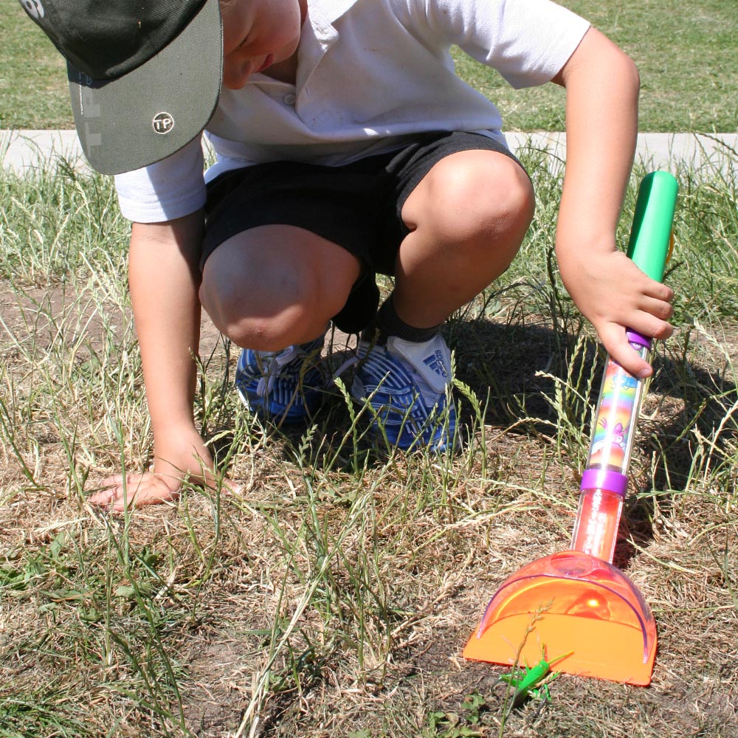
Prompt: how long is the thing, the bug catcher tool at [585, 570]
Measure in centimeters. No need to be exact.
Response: Around 44 cm, longest side.

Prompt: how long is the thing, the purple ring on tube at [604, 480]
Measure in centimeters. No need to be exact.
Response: Around 4 cm, longest side.

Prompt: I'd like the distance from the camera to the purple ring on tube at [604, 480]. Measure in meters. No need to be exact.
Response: 1.25 m or so.

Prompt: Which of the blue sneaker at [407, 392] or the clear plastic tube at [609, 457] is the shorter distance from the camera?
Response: the clear plastic tube

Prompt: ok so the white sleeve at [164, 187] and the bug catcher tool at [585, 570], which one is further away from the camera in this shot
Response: The farther one is the white sleeve.

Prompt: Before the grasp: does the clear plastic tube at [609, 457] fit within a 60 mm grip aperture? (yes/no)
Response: yes

